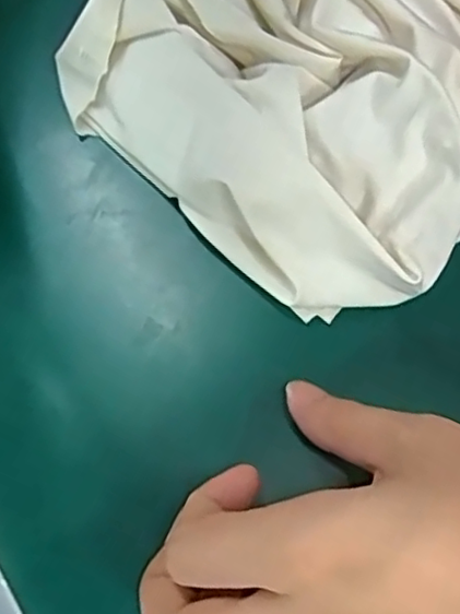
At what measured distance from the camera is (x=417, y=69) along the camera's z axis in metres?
0.23

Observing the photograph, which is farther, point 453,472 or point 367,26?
point 367,26

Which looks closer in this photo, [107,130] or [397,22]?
[397,22]

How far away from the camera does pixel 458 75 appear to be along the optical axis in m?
0.25

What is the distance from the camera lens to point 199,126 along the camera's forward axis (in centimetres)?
27.0

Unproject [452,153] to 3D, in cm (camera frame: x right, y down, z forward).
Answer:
(7.4, -5.1, 22.7)

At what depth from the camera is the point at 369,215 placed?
0.25 metres

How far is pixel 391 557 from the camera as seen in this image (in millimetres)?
178

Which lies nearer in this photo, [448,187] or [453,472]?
[453,472]

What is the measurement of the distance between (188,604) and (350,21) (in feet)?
0.71

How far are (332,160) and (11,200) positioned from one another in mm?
156

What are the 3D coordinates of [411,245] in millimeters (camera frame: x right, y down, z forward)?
(64, -22, 243)

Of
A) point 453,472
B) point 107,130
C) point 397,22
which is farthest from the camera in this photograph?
point 107,130

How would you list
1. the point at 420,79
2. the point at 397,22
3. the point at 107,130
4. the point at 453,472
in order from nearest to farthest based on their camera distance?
the point at 453,472 < the point at 420,79 < the point at 397,22 < the point at 107,130

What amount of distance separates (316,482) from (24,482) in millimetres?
107

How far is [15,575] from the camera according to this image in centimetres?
24.9

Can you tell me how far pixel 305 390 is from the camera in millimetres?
251

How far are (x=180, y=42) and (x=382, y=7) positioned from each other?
0.263 feet

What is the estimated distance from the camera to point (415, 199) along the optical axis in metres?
0.24

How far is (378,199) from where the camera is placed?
247 mm

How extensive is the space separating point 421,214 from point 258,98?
0.247 feet

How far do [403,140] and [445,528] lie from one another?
0.428ft

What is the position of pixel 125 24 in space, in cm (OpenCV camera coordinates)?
(-4.2, -11.4, 28.5)
